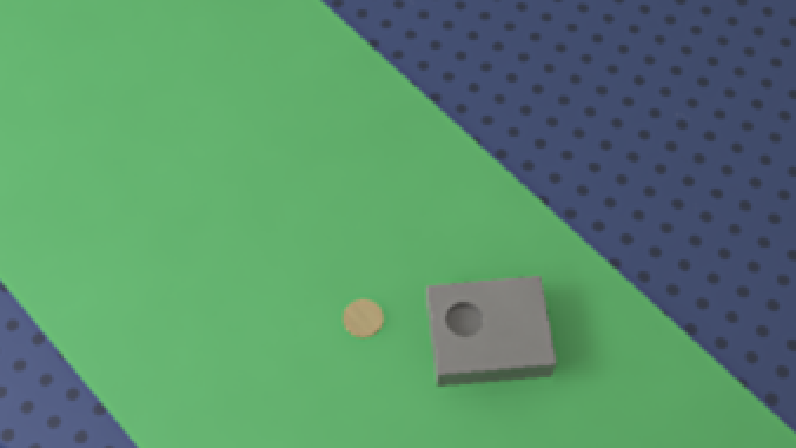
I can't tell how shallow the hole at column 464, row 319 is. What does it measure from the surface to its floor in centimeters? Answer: ~0.7cm
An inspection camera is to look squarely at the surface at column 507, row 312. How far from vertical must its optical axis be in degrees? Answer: ~0 deg
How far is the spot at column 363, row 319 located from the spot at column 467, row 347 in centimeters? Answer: ~6.1cm
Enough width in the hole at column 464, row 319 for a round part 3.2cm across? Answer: no
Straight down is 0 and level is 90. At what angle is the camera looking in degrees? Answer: ~27 deg
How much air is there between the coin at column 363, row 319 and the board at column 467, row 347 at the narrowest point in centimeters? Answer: ~2.4cm
